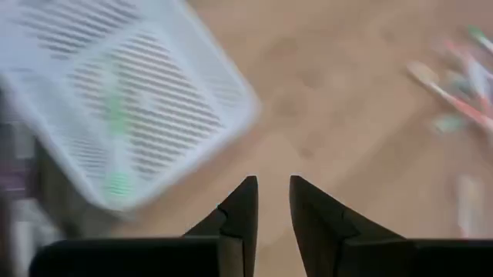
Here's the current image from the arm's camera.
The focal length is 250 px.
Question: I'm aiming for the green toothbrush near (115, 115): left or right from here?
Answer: left

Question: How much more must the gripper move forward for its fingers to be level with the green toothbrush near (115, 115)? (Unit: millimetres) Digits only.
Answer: 166

